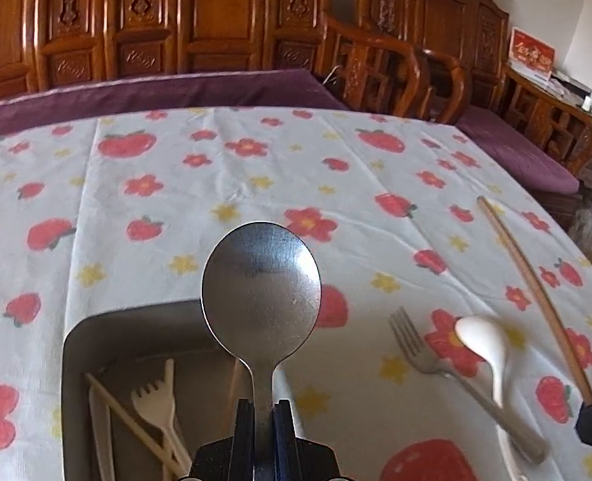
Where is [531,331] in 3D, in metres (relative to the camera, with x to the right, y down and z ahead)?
(0.244, 0.081, 0.342)

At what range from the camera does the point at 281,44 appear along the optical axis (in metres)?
1.160

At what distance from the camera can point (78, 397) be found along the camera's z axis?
0.627 feet

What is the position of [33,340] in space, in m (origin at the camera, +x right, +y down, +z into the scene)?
(-0.198, 0.068, 0.241)

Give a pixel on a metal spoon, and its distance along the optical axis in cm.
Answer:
[262, 294], 13.5 cm

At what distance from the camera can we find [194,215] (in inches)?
15.00

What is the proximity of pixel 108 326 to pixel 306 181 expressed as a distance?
30.6 cm

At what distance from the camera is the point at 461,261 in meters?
0.404

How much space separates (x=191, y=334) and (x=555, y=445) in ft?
1.018

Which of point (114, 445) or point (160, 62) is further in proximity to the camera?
point (160, 62)

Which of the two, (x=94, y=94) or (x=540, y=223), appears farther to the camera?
(x=94, y=94)

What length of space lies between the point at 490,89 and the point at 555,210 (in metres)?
0.631

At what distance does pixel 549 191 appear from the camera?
3.350 feet

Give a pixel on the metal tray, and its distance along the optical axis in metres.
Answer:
(74,391), 0.186 metres

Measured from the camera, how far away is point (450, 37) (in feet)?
4.255

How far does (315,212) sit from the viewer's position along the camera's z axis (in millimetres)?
418

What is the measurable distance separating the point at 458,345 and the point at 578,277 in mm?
295

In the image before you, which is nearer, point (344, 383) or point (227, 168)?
point (344, 383)

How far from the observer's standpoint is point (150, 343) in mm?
234
